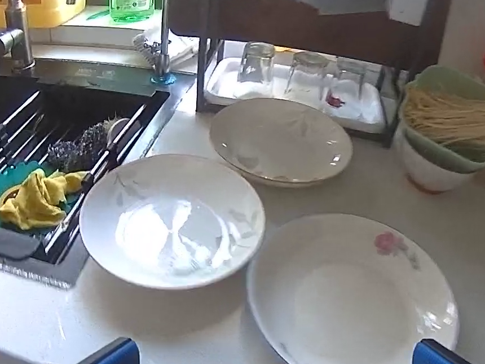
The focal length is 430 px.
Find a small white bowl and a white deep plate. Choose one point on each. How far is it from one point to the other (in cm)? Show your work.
Small white bowl: pixel (426, 176), depth ≈ 51.0 cm
White deep plate: pixel (166, 222), depth ≈ 44.2 cm
Gap across the image ≈ 31.3 cm
Depth gap = 51.0 - 44.2 = 6.8 cm
Straight-line distance = √(gap across the image² + depth gap²) = √(31.3² + 6.8²) = 32.0 cm
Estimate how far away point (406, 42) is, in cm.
53.6
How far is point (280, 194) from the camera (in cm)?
50.1
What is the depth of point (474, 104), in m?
0.471
